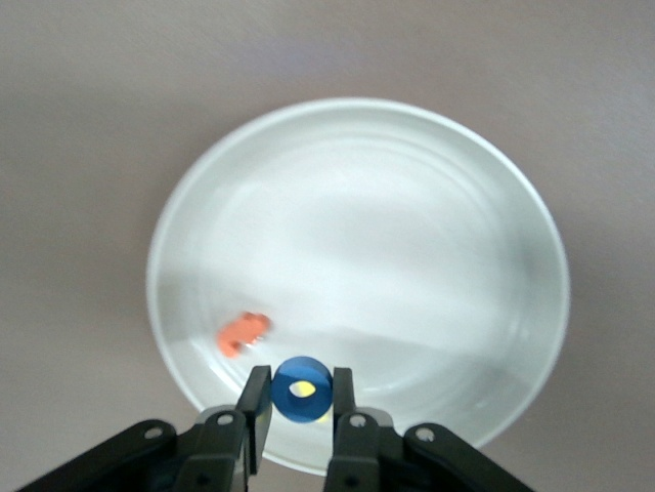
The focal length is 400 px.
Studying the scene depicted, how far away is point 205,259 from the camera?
0.203 metres

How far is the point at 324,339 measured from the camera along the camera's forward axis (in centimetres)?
21.9

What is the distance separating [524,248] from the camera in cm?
18.3

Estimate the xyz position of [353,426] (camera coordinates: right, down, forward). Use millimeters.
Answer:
(7, 52, 114)

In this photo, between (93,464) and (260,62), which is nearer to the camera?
(93,464)

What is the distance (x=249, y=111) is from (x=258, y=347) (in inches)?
4.95

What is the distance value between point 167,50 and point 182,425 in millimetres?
217

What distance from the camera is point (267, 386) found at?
0.152 meters

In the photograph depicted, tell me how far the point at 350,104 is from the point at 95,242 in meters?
0.158

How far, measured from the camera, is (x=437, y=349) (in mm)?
215

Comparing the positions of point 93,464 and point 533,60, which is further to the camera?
point 533,60

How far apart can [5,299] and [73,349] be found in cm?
4.7

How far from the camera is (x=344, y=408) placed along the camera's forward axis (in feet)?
0.415

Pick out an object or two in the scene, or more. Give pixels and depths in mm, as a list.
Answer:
- beige plate (409, 185): 188 mm

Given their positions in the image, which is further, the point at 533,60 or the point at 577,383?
the point at 577,383

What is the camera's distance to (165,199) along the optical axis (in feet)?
0.676

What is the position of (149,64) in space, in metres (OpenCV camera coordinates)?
(-0.085, -0.087, 0.186)

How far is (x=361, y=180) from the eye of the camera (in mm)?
190
